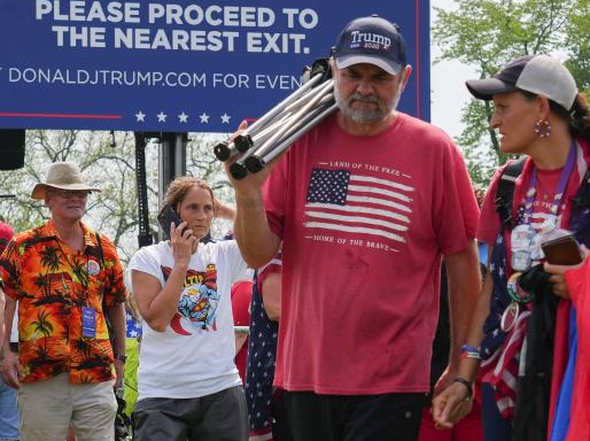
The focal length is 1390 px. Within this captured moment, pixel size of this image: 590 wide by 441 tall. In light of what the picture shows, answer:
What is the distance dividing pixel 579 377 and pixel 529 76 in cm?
90

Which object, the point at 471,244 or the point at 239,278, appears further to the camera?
the point at 239,278

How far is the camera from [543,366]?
3909mm

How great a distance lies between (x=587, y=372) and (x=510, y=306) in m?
0.39

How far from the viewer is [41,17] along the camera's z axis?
12244 millimetres

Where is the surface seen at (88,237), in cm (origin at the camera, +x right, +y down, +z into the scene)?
(-113, 9, 756)

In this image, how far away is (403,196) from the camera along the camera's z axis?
14.0 feet

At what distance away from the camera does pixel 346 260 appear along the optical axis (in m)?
4.23

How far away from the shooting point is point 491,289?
166 inches

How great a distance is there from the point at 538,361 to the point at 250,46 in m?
9.14

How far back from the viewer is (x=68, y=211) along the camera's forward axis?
7.40 metres

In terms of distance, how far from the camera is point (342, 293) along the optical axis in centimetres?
421

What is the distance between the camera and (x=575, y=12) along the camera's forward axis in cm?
4706

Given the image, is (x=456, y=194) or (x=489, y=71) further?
(x=489, y=71)

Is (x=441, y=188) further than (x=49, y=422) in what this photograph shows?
No

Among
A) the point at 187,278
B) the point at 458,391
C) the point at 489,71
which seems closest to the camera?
the point at 458,391

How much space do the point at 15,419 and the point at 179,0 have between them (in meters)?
4.76

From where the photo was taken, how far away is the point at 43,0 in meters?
12.3

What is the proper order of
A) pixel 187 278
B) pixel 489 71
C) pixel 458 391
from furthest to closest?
pixel 489 71
pixel 187 278
pixel 458 391

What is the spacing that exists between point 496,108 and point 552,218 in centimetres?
38

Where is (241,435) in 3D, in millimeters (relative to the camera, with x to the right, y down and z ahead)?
(-239, 966, 6204)

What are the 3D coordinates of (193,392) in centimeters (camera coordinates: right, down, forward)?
(-45, 76, 612)

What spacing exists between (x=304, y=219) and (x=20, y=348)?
3503 mm
